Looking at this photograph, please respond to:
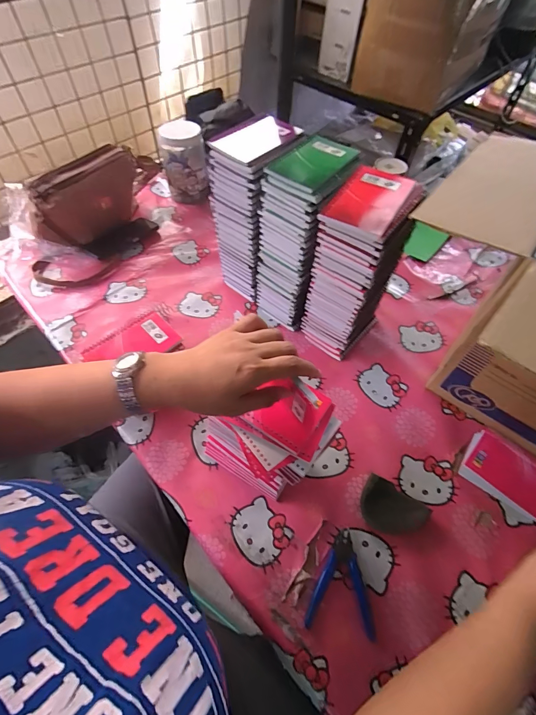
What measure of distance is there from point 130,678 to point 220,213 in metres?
0.594

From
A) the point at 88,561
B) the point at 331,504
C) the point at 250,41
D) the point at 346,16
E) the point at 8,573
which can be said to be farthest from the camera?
the point at 250,41

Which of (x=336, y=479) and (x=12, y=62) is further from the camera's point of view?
(x=12, y=62)

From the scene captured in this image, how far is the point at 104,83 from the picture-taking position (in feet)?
2.586

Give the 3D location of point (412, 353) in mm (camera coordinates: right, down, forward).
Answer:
(273, -8, 666)

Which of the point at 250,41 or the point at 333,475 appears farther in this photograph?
the point at 250,41

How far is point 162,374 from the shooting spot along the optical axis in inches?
12.72

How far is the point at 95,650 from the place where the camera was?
0.201 metres

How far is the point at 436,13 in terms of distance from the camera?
691 mm

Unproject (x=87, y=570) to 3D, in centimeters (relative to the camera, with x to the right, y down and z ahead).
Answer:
(-12.4, 14.6, 24.2)

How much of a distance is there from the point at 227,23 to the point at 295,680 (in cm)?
135.1

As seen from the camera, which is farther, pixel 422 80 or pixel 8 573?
pixel 422 80

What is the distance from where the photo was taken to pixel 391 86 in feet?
2.739

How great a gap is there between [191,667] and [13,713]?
0.101 m

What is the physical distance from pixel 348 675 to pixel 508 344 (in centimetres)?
40.8

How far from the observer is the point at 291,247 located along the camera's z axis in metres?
0.542

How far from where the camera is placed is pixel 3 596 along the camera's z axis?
0.195 metres

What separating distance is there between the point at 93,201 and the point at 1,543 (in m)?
0.730

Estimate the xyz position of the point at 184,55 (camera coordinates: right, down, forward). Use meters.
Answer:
(-0.209, -0.756, 0.885)

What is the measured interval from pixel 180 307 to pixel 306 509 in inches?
17.55

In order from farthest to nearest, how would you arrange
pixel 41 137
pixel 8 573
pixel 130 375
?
pixel 41 137 → pixel 130 375 → pixel 8 573

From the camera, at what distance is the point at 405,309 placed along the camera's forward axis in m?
0.724

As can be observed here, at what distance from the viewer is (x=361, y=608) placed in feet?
1.473
